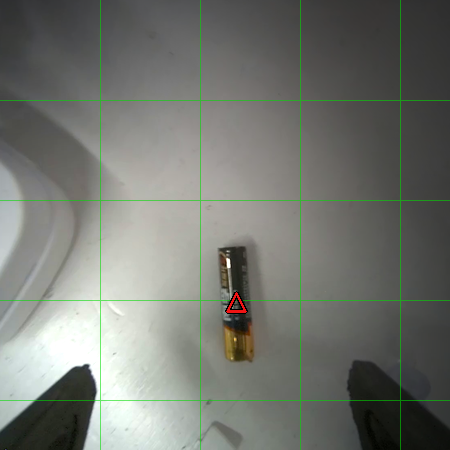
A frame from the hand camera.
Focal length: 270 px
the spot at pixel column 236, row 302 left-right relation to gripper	right
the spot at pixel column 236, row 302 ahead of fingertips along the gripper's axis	1.4 inches
